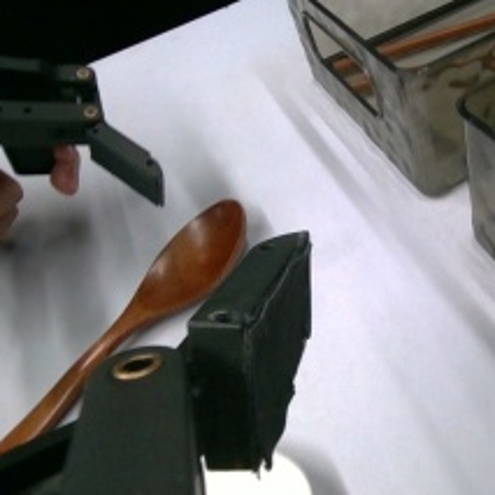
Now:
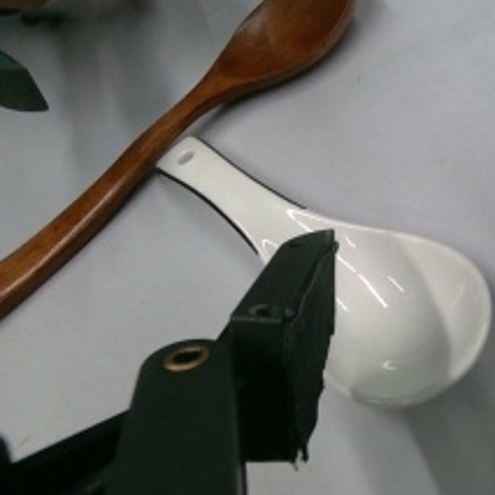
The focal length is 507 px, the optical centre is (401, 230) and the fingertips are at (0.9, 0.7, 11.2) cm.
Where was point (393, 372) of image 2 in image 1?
out of view
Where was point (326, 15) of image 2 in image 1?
[224, 246]
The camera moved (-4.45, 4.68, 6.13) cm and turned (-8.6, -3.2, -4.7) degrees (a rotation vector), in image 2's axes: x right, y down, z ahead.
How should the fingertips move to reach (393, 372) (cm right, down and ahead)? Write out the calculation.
In image 1: out of view, so can't triangulate
Estimated depth ≈ 11.6 cm
Right of the camera = (x - centre x) · depth / focal length = (393 - 401) · 11.6 / 507 = -0.2 cm
Down from the camera = (y - centre y) · depth / focal length = (372 - 230) · 11.6 / 507 = 3.2 cm
From the fingertips = (right, down, depth) - fingertips = (-0.2, 3.2, 11.6) - (0.9, 0.7, 11.2) = (-1.1, 2.5, 0.4) cm
Between the fingers? no
